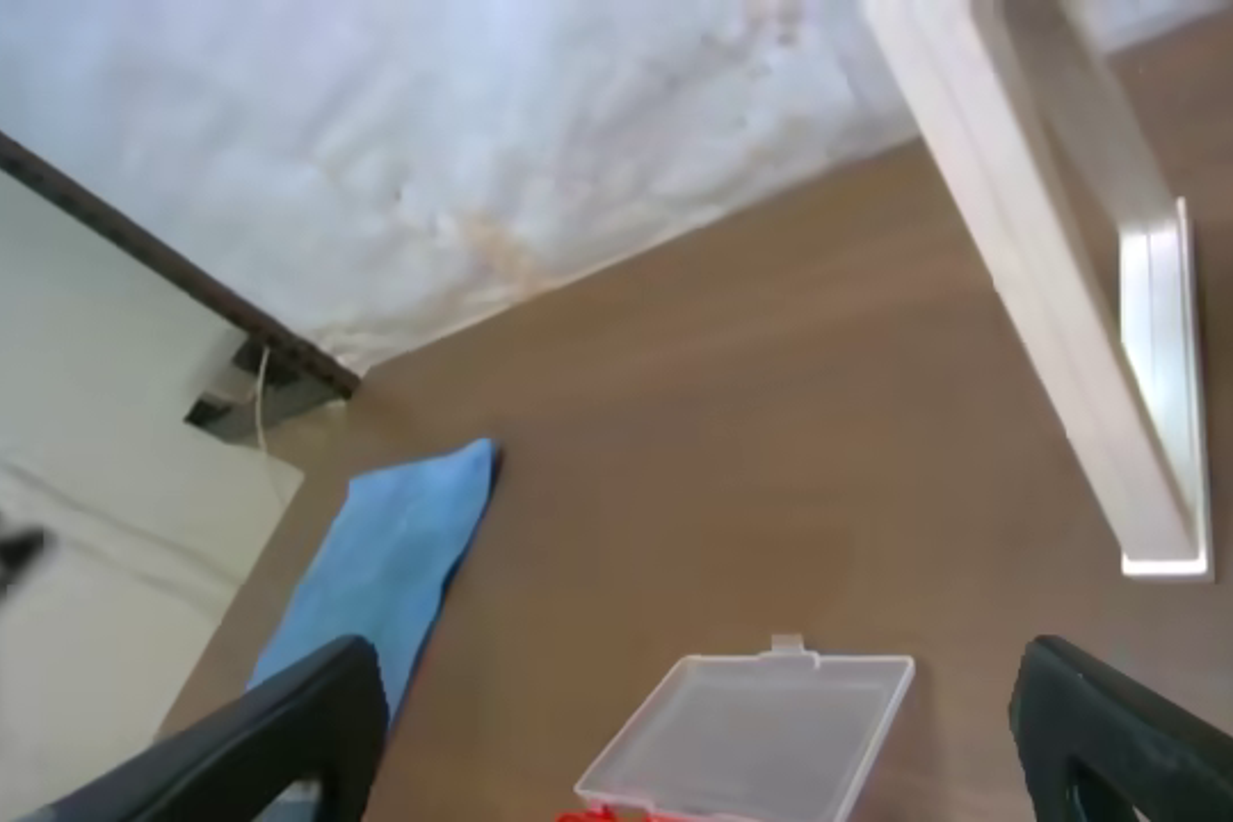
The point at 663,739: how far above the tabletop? 21 millimetres
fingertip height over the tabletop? 202 millimetres
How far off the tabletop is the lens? 275 millimetres
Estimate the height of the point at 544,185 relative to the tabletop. 92 millimetres
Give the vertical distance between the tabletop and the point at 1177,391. 16 millimetres
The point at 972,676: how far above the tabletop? 0 millimetres
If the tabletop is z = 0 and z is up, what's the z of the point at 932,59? 189 millimetres
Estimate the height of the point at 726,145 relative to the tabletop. 50 millimetres
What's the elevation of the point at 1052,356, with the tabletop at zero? 104 millimetres
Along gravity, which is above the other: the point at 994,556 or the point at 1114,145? the point at 1114,145
